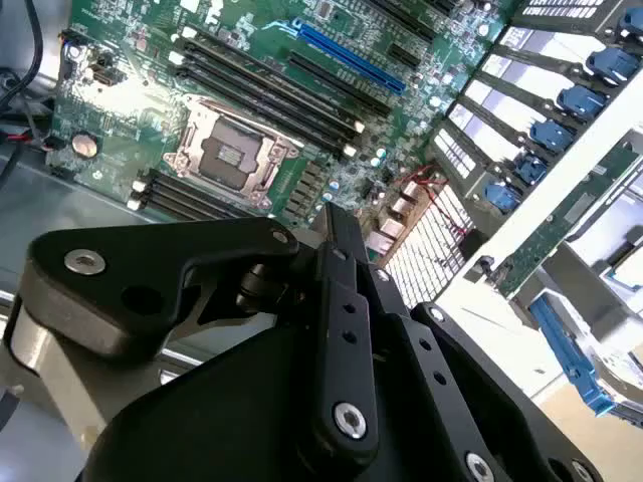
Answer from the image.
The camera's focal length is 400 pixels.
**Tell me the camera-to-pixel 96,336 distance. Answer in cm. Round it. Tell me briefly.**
The estimated depth of pixel 96,336 from the camera is 6 centimeters.

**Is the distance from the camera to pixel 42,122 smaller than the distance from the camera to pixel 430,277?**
No

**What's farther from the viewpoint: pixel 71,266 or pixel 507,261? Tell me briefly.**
Comparing pixel 507,261 and pixel 71,266, the more distant object is pixel 507,261.

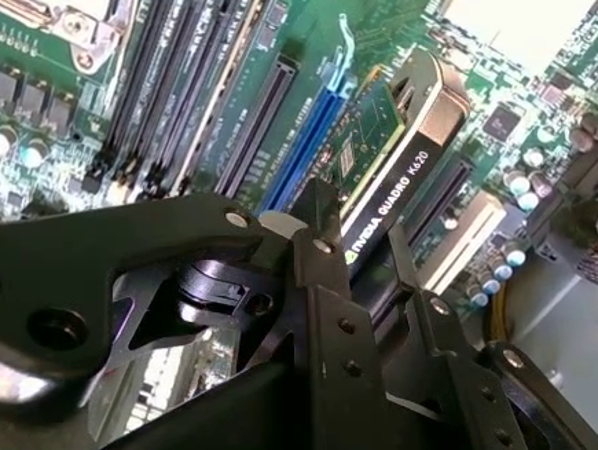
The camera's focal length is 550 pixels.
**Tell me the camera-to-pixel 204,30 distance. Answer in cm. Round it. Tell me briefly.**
The estimated depth of pixel 204,30 from the camera is 20 centimeters.

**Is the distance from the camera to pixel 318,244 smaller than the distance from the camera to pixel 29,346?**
No

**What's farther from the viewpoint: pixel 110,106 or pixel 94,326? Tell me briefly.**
Comparing pixel 94,326 and pixel 110,106, the more distant object is pixel 110,106.

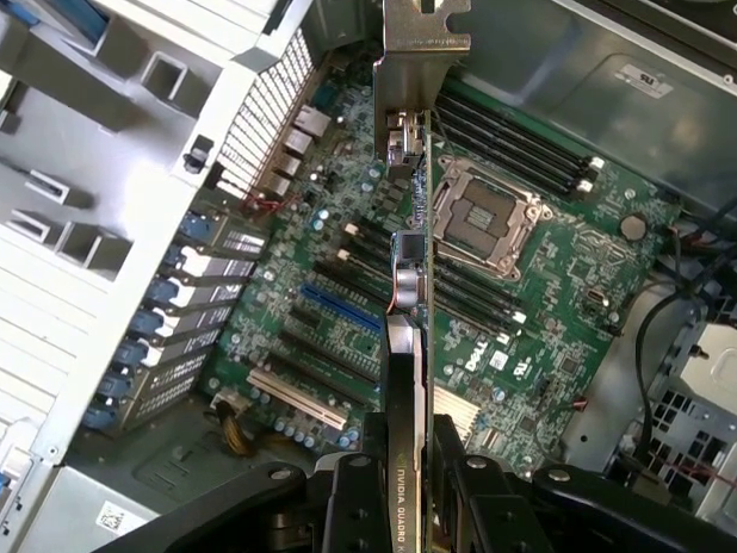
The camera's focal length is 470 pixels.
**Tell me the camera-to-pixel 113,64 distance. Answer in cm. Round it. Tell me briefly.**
The estimated depth of pixel 113,64 from the camera is 39 centimeters.

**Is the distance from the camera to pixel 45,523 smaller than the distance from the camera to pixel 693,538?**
No

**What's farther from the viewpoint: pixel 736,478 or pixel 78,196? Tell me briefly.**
Comparing pixel 78,196 and pixel 736,478, the more distant object is pixel 78,196.

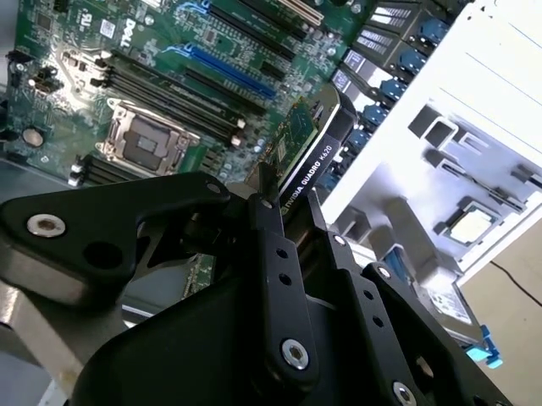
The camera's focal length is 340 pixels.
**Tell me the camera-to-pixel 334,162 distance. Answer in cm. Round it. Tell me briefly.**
The estimated depth of pixel 334,162 from the camera is 27 centimeters.

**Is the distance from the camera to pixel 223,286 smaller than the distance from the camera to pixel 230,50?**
Yes

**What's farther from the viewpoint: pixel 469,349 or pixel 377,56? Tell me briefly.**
Comparing pixel 377,56 and pixel 469,349, the more distant object is pixel 469,349.

